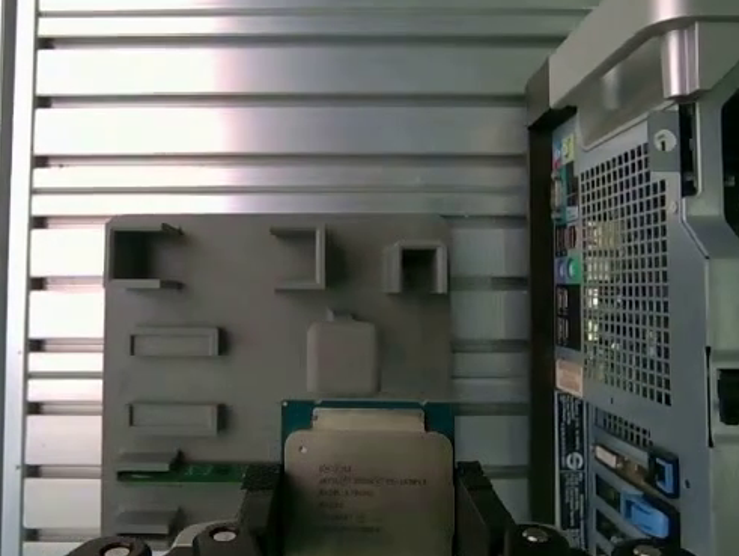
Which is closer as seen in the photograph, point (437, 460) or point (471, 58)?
point (437, 460)

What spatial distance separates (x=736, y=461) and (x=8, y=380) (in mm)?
391

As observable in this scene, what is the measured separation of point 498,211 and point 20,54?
33.2 centimetres

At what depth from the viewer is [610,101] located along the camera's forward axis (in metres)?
0.296

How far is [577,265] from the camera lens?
0.341m

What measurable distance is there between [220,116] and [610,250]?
0.813ft

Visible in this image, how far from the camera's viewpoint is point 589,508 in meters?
0.370

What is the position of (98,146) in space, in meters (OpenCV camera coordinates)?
(-0.177, -0.086, 0.376)

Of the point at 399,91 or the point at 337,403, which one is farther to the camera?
the point at 399,91

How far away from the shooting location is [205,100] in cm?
38.2

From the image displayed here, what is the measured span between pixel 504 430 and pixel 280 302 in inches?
6.44

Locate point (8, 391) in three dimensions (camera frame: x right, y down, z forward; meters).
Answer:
(-0.232, 0.073, 0.370)

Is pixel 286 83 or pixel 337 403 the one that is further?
pixel 286 83

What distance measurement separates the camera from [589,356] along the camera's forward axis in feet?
1.059

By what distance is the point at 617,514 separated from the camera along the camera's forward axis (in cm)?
33.2

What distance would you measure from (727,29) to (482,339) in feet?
0.718

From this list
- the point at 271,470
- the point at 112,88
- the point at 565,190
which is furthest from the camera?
the point at 112,88

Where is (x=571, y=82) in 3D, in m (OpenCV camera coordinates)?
(0.103, -0.100, 0.308)

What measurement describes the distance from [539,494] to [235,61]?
335 mm

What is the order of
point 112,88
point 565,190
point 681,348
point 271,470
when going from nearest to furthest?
point 271,470, point 681,348, point 565,190, point 112,88

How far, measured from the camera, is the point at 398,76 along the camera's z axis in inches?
15.30

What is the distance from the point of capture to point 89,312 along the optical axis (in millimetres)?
375

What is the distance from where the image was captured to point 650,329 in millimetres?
262
